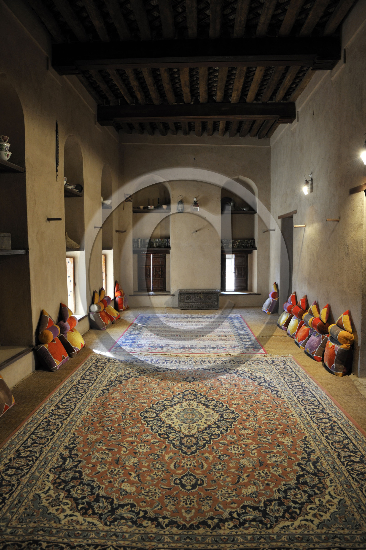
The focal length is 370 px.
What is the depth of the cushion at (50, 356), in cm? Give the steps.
Edge pixels: (40, 343), (55, 371)
Physical size ≈ 37.7 cm
Apparent size = √((55 − 40)² + (371 − 343)²) = 32 px
Depth = focal length × physical size ÷ apparent size = 370 × 37.7 ÷ 32 = 435.9 cm
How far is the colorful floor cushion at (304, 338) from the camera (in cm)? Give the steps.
Edge pixels: (309, 327), (298, 347)
Physical size ≈ 32.9 cm
Apparent size = √((309 − 298)² + (347 − 327)²) = 23 px
Depth = focal length × physical size ÷ apparent size = 370 × 32.9 ÷ 23 = 529.3 cm
